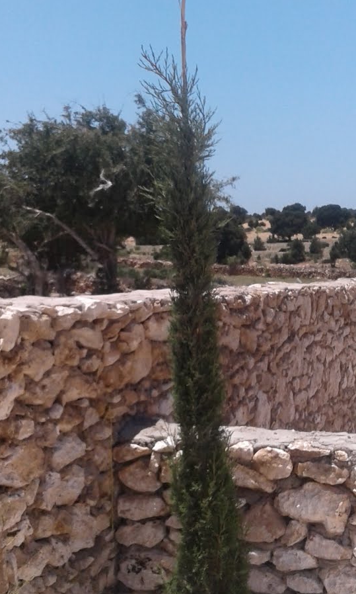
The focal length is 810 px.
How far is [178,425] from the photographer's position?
412 centimetres

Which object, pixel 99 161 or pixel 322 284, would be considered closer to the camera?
pixel 322 284

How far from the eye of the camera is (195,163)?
393 centimetres

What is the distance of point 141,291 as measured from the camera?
506 centimetres

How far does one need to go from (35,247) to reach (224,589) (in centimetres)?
1651

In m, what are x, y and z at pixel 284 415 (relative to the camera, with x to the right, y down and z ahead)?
(0.85, 0.95, 6.52)

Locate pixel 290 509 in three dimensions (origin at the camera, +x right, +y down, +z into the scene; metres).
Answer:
(0.56, 1.05, 4.01)

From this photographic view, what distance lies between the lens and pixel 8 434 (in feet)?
11.5

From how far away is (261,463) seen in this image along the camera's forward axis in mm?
4072

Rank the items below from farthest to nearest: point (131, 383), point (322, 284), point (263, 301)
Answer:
point (322, 284)
point (263, 301)
point (131, 383)

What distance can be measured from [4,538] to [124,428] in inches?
44.4

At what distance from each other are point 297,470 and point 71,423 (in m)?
1.14

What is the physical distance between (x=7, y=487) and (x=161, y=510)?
1.08m

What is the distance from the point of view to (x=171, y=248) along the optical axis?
13.0 ft

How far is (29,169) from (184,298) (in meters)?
16.1

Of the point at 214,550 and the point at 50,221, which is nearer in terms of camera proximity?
the point at 214,550

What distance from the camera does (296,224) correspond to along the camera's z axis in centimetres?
4348

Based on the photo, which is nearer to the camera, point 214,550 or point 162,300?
point 214,550

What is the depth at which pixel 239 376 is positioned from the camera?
5.56m

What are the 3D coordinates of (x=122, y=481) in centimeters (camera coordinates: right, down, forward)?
(-29, 98, 435)

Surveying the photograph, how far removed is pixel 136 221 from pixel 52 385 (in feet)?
51.4

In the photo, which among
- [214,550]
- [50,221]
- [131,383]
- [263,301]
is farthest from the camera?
[50,221]

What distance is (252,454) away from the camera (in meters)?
4.09
